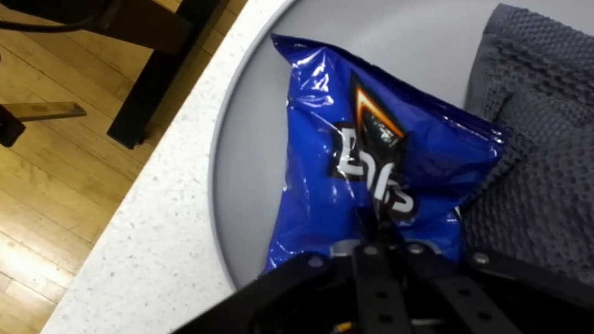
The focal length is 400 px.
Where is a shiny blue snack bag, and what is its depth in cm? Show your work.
Location: (390, 150)
Endpoints: (287, 153), (498, 159)
Size in the image = √((498 - 287)² + (159 - 153)²) = 211 px
Actual size ≈ 8.1 cm
Distance = focal length · actual size / size in the image = 400 · 8.1 / 211 = 15.4 cm
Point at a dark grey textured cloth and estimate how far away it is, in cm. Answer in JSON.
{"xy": [554, 209], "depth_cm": 15.7}
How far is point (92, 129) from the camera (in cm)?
107.0
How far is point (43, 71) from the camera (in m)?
1.031
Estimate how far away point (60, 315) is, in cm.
24.2
